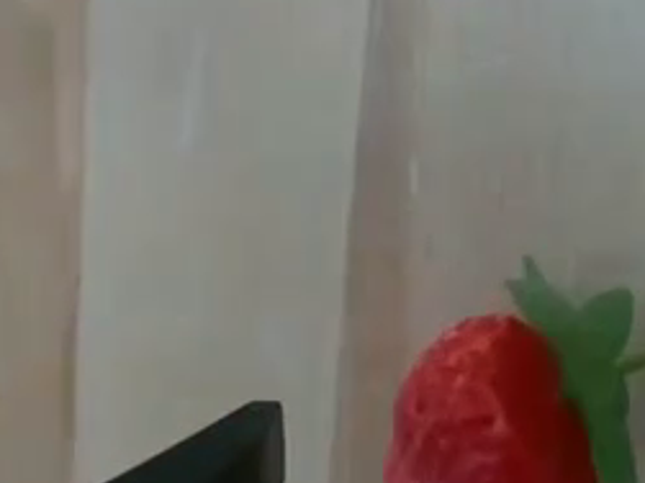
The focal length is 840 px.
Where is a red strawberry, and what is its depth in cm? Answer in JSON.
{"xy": [489, 474], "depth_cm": 12.2}
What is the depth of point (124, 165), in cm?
13.6
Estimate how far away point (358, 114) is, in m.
0.132
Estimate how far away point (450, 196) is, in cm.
13.3
